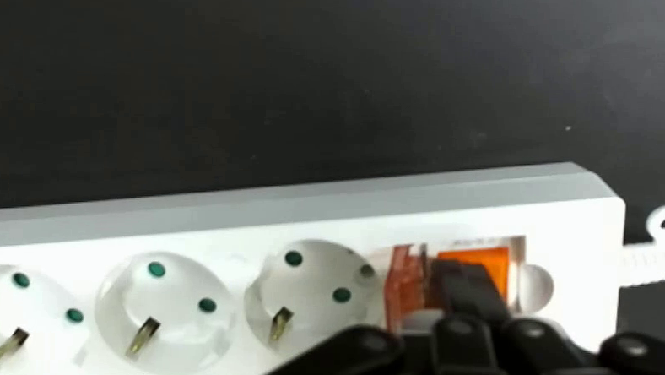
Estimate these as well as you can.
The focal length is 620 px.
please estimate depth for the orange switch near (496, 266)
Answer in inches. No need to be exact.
Its depth is about 7 inches.

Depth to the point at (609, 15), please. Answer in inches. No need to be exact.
About 7 inches.

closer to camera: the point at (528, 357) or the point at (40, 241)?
The closer one is the point at (528, 357).

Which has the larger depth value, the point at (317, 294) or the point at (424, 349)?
The point at (317, 294) is more distant.

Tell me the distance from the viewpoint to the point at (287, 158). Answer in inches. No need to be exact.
Estimated at 8 inches.

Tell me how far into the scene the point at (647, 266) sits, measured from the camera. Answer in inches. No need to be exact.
Depth: 8 inches.

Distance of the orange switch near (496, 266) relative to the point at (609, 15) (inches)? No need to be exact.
It comes to 3 inches.

